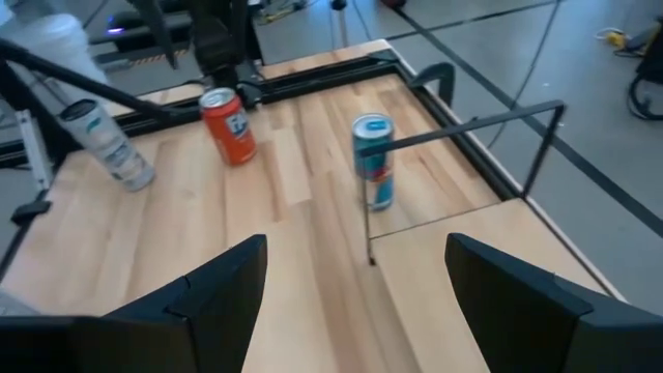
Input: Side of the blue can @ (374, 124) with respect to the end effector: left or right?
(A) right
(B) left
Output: (A) right
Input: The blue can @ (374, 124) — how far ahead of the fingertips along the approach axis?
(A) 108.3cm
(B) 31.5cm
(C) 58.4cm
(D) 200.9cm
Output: (B) 31.5cm
